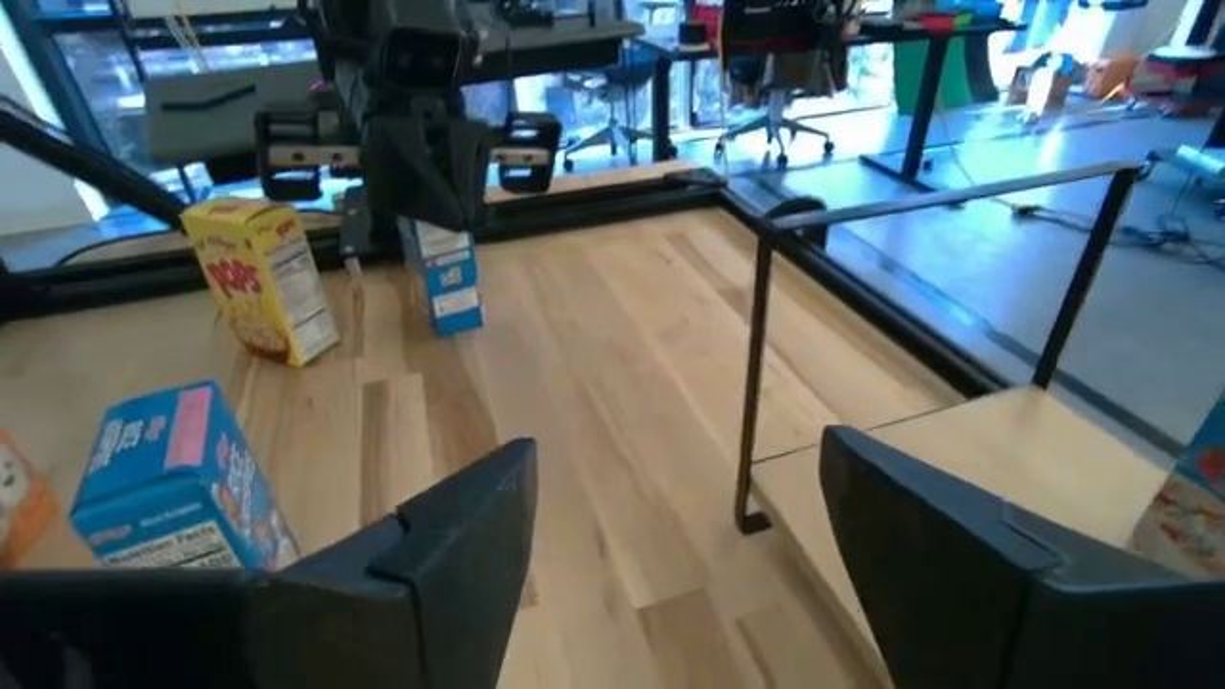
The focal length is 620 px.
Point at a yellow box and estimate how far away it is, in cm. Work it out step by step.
Location: (244, 230)
Opposite edges: (231, 199), (304, 364)
Span in the image = sqrt((304 - 231)**2 + (364 - 199)**2) = 180 px
Actual span ~ 13.2 cm
Distance = focal length * actual span / span in the image = 620 * 13.2 / 180 = 45.5 cm
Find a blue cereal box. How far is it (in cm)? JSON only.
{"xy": [173, 506], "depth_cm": 22.4}
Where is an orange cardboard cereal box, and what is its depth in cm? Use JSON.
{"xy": [27, 498], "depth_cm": 35.5}
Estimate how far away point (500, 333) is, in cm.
52.8
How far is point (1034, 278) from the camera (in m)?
2.39
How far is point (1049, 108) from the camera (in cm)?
427.5
